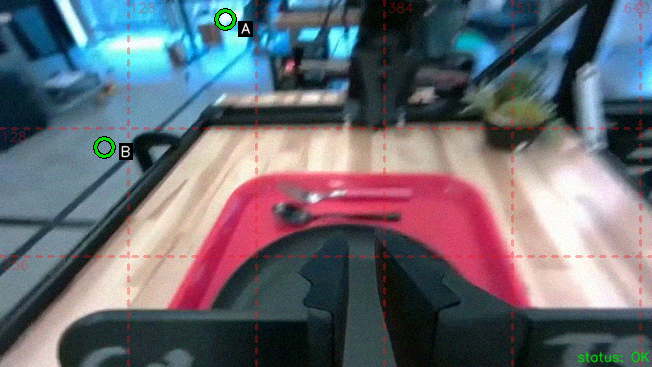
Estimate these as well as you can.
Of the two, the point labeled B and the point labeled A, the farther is the point labeled A.
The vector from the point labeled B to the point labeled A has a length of 249.3 cm.
